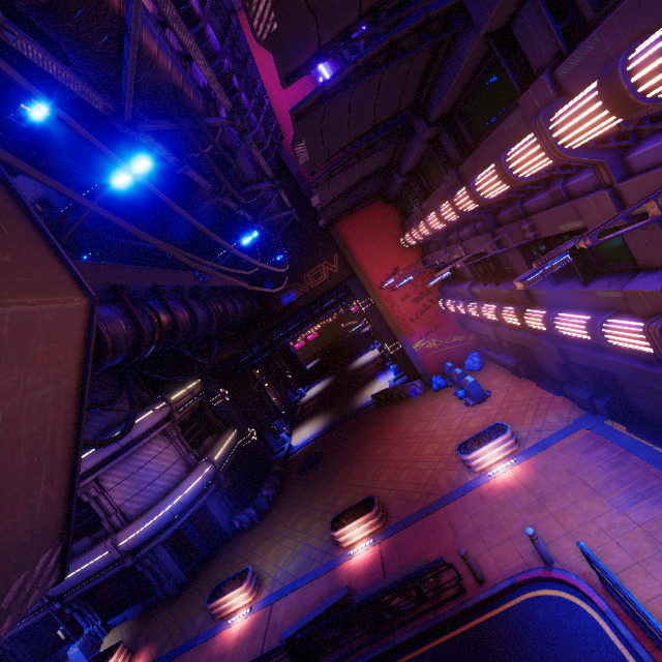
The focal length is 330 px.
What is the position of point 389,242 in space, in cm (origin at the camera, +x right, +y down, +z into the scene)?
(373, -564, 2112)

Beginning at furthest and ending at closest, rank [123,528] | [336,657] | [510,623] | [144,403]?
1. [144,403]
2. [123,528]
3. [336,657]
4. [510,623]

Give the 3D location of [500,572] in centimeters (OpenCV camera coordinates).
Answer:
(466, 665, 912)

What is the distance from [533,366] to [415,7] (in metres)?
15.1

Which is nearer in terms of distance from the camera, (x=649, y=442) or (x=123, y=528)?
(x=649, y=442)

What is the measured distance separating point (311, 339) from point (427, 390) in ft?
177

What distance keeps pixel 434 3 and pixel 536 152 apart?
145 inches

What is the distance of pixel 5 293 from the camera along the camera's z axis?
150 inches

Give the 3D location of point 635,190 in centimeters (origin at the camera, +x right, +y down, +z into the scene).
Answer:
(544, -250, 591)

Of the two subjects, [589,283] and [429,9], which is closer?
[429,9]

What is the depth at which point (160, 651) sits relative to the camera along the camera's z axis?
47.5 ft

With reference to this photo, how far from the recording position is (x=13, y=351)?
3949 millimetres

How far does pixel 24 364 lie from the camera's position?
4.12 m

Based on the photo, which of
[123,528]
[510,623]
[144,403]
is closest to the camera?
[510,623]

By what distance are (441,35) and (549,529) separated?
1271 cm

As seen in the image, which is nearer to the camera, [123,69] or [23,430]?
[23,430]

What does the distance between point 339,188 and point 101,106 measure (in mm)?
10377

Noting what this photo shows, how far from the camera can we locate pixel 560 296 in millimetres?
9875

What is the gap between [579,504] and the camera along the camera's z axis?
9.50 m

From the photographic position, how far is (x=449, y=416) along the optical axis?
17703 millimetres

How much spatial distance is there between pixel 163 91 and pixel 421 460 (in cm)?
1612

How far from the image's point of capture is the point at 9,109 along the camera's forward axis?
1002 centimetres

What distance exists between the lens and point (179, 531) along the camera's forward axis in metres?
18.8
